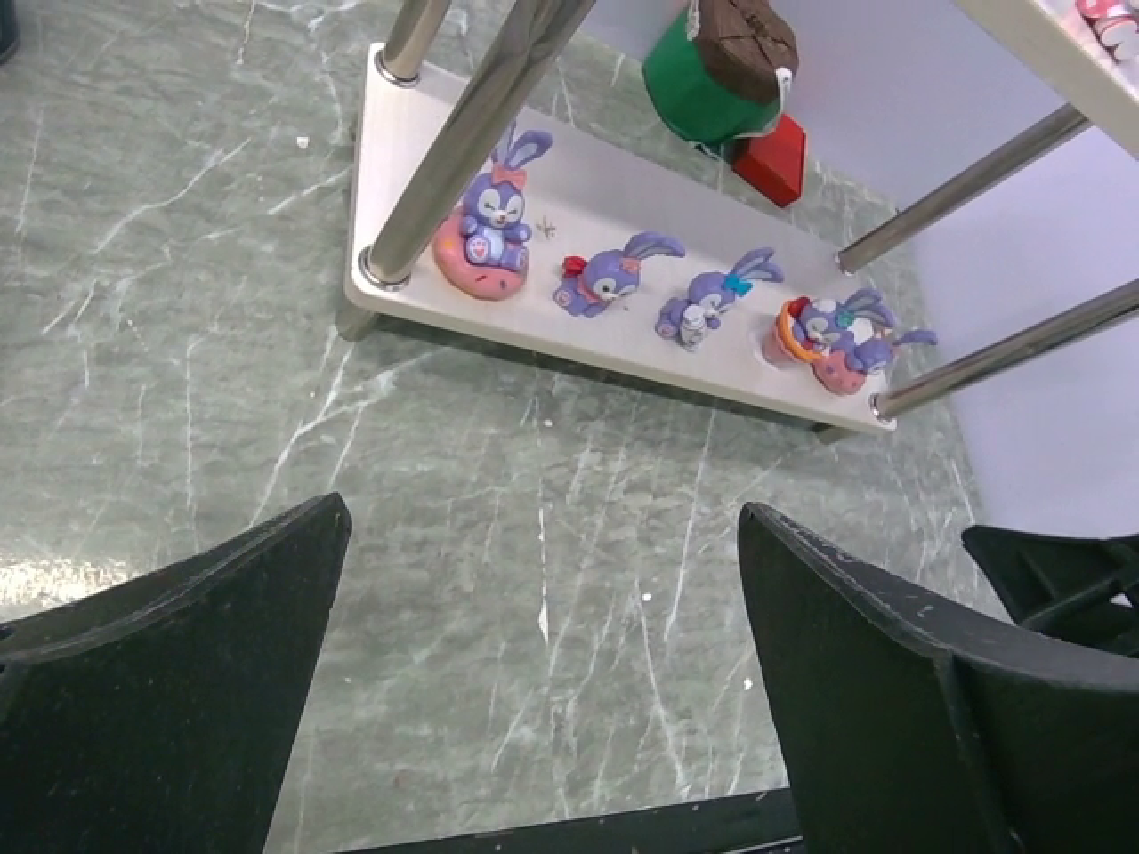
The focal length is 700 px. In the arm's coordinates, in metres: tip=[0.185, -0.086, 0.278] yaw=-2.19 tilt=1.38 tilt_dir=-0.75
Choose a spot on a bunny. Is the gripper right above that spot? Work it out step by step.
Bunny: at (595, 283)
Going straight down, the gripper lands at: (262, 658)
Error right in the picture ≈ 0.131 m
Error up in the picture ≈ 0.222 m
Picture right, in the arm's axes = (cos(yaw), sin(yaw)) = (cos(-2.19), sin(-2.19)) = (-0.580, -0.814)
Picture up, in the arm's axes = (-sin(yaw), cos(yaw)) = (0.814, -0.580)
Move = error right × picture right + error up × picture up = 0.131 × (-0.580, -0.814) + 0.222 × (0.814, -0.580) = (0.105, -0.235) m
Goal = tip + move = (0.185, -0.086) + (0.105, -0.235) = (0.290, -0.321) m
Length of the move = √(0.105² + (-0.235)²) = 0.257 m
Lined up (within 0.02 m)? 0.257 ≥ 0.02, so no
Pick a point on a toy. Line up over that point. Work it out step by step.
Toy: at (714, 292)
Going straight down, the gripper lands at: (262, 658)
Error right in the picture ≈ 0.220 m
Error up in the picture ≈ 0.246 m
Picture right, in the arm's axes = (cos(yaw), sin(yaw)) = (cos(-2.19), sin(-2.19)) = (-0.580, -0.814)
Picture up, in the arm's axes = (-sin(yaw), cos(yaw)) = (0.814, -0.580)
Move = error right × picture right + error up × picture up = 0.220 × (-0.580, -0.814) + 0.246 × (0.814, -0.580) = (0.073, -0.322) m
Goal = tip + move = (0.185, -0.086) + (0.073, -0.322) = (0.258, -0.408) m
Length of the move = √(0.073² + (-0.322)²) = 0.330 m
Lined up already (within 0.02 m)? 0.330 ≥ 0.02, so no
